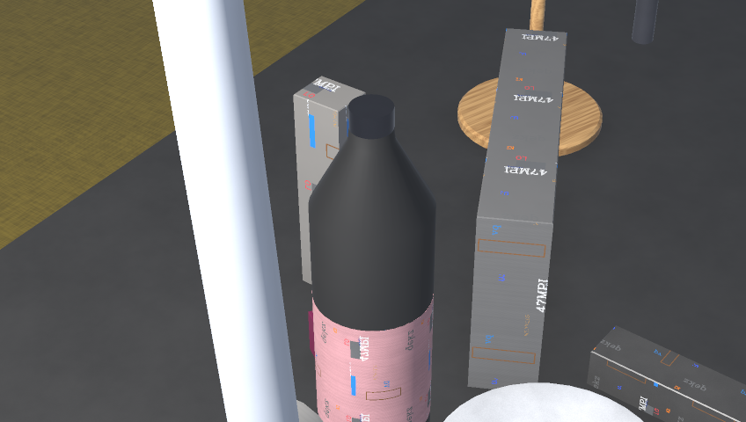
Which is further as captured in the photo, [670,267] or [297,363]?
[670,267]

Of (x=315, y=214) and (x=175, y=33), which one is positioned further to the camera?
(x=315, y=214)

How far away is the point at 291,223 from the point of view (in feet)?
4.042

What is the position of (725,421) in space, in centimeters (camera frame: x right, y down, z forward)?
(27.3, 16.3, 97.1)

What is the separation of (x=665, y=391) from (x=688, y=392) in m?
0.018

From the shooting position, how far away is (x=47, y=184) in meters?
2.364

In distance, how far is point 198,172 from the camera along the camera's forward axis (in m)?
0.681

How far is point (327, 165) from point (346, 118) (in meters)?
0.049

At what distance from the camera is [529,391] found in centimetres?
102.2

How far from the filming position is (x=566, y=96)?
4.580 ft

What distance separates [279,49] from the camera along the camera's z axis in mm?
2776

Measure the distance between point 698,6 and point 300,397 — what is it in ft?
2.764

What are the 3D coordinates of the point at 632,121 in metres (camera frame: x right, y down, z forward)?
(0.285, -0.098, 1.379)

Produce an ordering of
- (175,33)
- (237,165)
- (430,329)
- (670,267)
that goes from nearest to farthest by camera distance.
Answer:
(175,33) → (237,165) → (430,329) → (670,267)

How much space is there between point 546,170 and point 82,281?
45.1 cm

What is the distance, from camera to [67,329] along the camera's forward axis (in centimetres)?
110.9

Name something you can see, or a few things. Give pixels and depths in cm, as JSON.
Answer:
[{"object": "box", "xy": [517, 212], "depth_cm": 94.7}]

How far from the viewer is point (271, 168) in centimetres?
131.0
